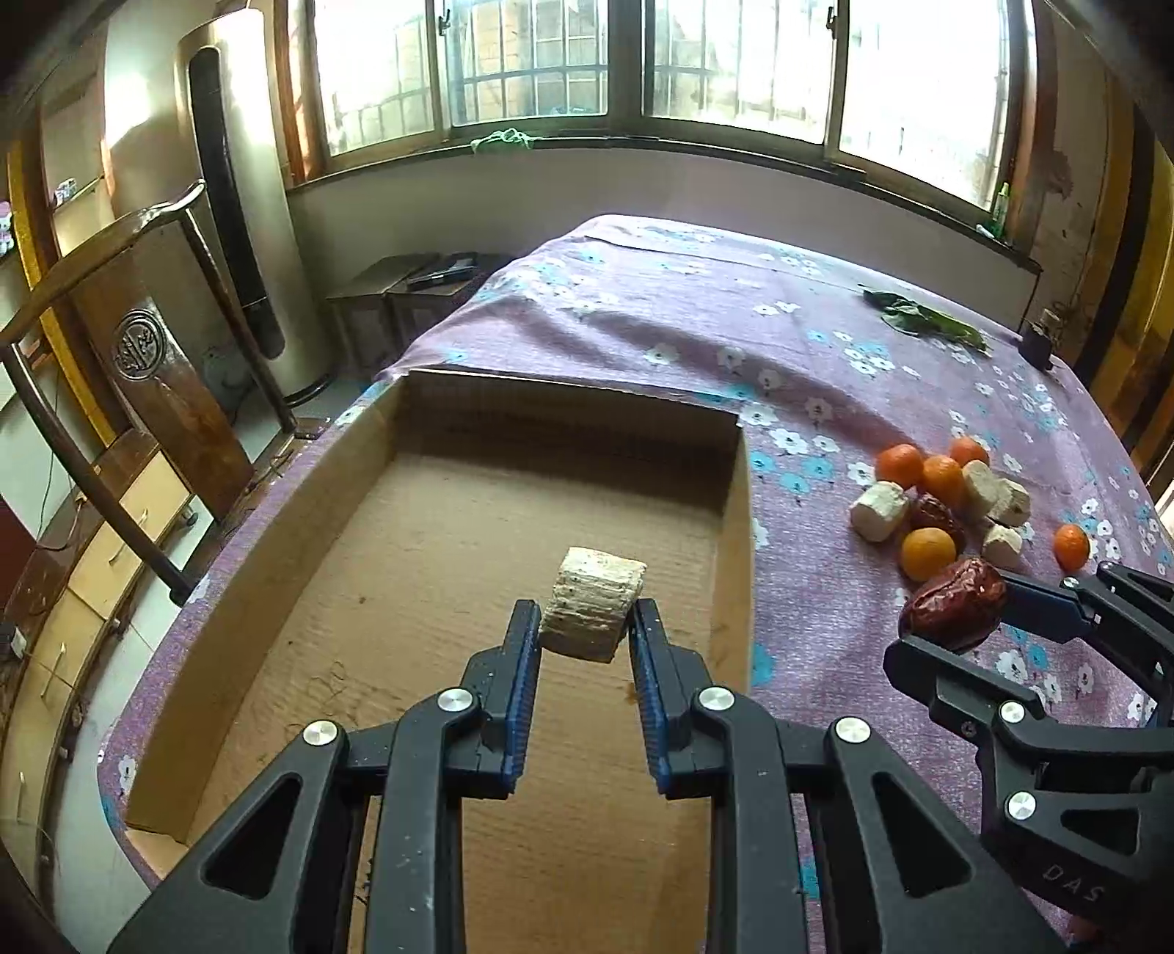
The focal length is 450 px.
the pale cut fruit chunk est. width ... 0.019 m
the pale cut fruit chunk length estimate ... 0.028 m
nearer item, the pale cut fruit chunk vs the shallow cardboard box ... the pale cut fruit chunk
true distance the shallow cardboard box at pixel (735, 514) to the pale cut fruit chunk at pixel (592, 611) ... 0.126 m
